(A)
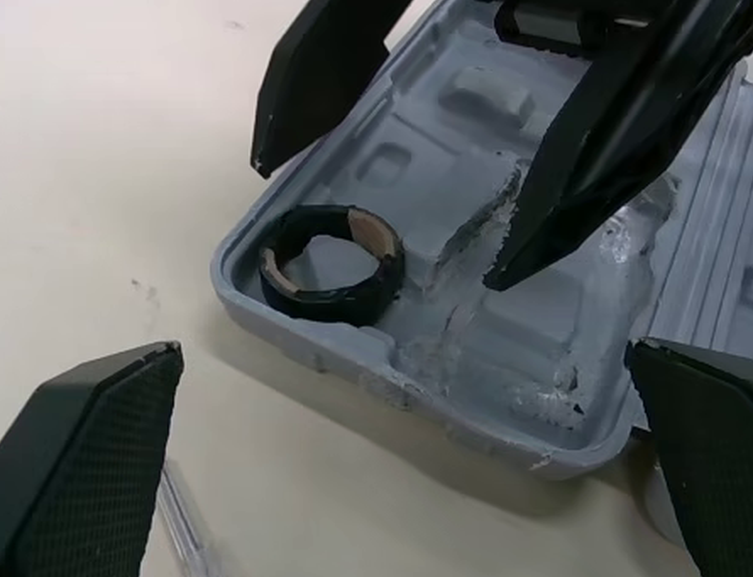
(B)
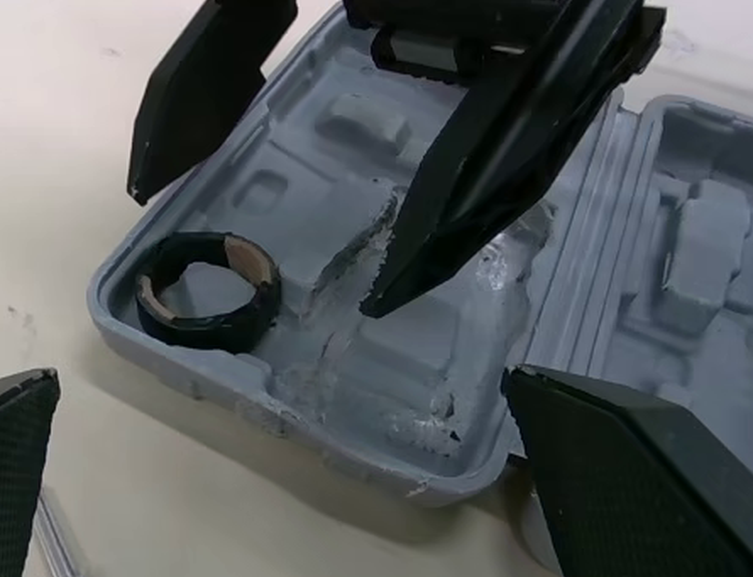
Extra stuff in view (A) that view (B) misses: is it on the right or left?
left
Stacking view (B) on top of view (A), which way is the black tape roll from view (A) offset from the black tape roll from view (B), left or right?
right
